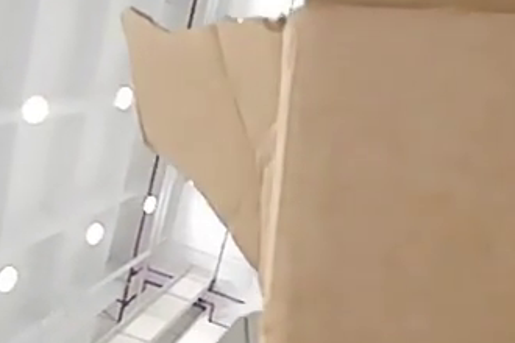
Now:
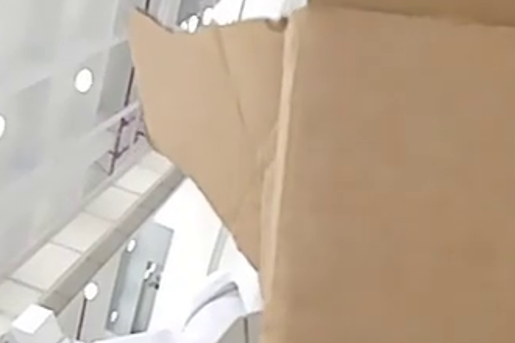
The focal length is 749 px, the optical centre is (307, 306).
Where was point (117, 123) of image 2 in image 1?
[126, 273]
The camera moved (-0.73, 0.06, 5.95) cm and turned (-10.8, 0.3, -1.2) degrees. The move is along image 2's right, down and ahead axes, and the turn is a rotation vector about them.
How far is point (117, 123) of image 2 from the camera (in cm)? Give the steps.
Same point in image 1: (126, 273)
Lens distortion: small
Without the rotation = (126, 273) rotated by (10.8, -0.3, 1.2) degrees = (119, 125)
Disparity in x = 119 - 117 = 2 px, too small to triangulate
Depth by eye ≈ 686.1 cm
